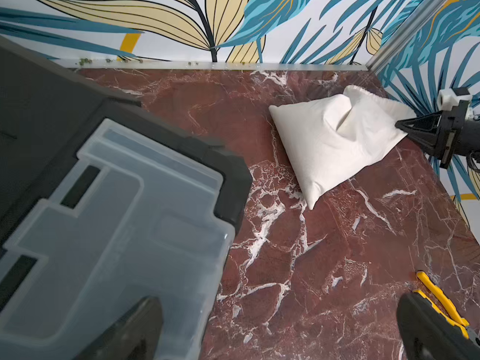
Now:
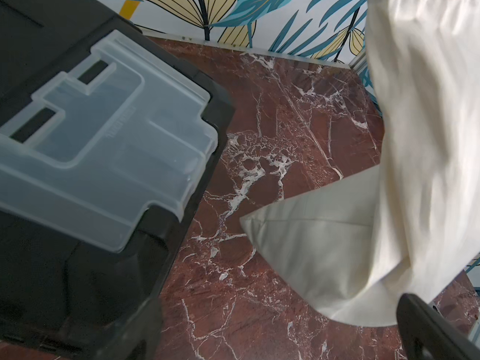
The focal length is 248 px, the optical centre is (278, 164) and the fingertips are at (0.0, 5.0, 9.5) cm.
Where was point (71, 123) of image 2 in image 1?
[56, 268]
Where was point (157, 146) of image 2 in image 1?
[162, 273]
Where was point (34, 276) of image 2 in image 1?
out of view
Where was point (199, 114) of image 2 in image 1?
[211, 208]
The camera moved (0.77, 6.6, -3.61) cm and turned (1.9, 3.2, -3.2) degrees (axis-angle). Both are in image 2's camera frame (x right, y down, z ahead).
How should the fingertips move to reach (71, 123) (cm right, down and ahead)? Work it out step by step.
Same point in image 1: (56, 268)
Lens distortion: small
Corrected for the turn = (56, 268) rotated by (-1.9, -3.2, 3.2) degrees = (20, 270)
Disparity in y = 270 - 123 = 147 px
Pixels from centre = 270 - 164 = 106 px
Depth = (focal length * move down - pixels from centre * move ahead) / disparity = (248 * 6.6 - 106 * (-3.61)) / 147 = (1636.8 - (-382.66)) / 147 = 2019.46 / 147 = 13.7 cm
Right of the camera: about -11.4 cm
Down from the camera: about -2.1 cm
From the fingertips = (right, down, depth) - fingertips = (-11.4, -2.1, 13.7) - (0.0, 5.0, 9.5) = (-11.4, -7.1, 4.2) cm
Would closing now pinch that exact spot? no
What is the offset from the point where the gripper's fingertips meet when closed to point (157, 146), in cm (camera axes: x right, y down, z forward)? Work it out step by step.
Same point in image 1: (162, 273)
Lens distortion: small
Corrected for the turn = (162, 273) rotated by (-1.9, -3.2, 3.2) degrees = (136, 279)
Disparity in y = 279 - 146 = 133 px
Pixels from centre = 279 - 164 = 115 px
Depth = (focal length * move down - pixels from centre * move ahead) / disparity = (248 * 6.6 - 115 * (-3.61)) / 133 = (1636.8 - (-415.15)) / 133 = 2051.95 / 133 = 15.4 cm
Right of the camera = (x - centre x) * depth / focal length = (157 - 278) * 15.4 / 248 = -7.5 cm
Down from the camera = (y - centre y) * depth / focal length = (146 - 164) * 15.4 / 248 = -1.1 cm
From the fingertips = (right, down, depth) - fingertips = (-7.5, -1.1, 15.4) - (0.0, 5.0, 9.5) = (-7.5, -6.1, 5.9) cm
Would closing now pinch that exact spot? no
